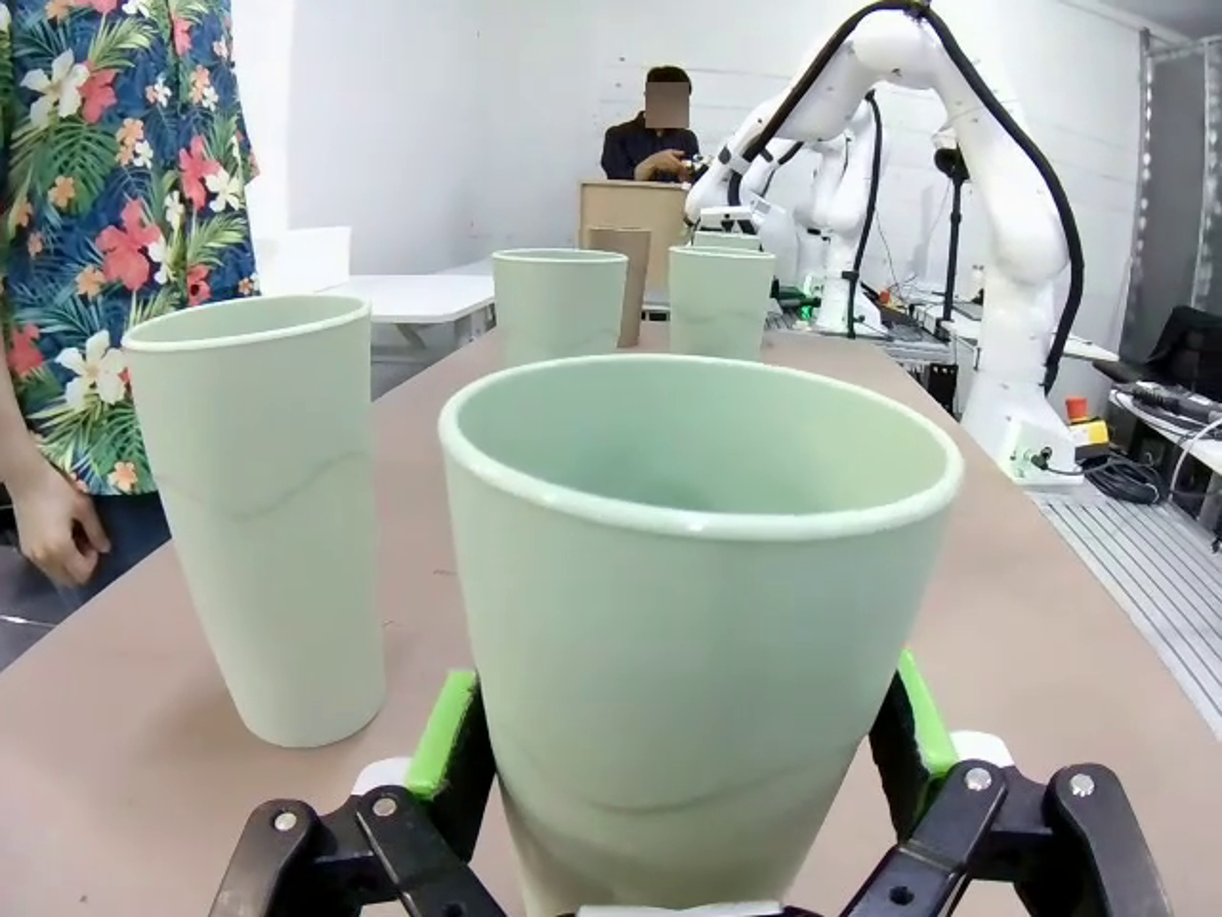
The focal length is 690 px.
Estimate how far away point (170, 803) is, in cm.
19.9
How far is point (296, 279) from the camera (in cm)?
139.6
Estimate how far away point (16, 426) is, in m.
0.473
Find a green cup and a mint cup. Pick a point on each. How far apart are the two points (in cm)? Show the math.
Green cup: at (558, 295), depth ≈ 40.5 cm
Mint cup: at (249, 386), depth ≈ 17.8 cm
Difference in the image plane ≈ 10.8 cm
Depth difference = 40.5 − 17.8 = 22.7 cm
Distance = √(difference in the image plane² + depth difference²) = √(10.8² + 22.7²) = 25.1 cm
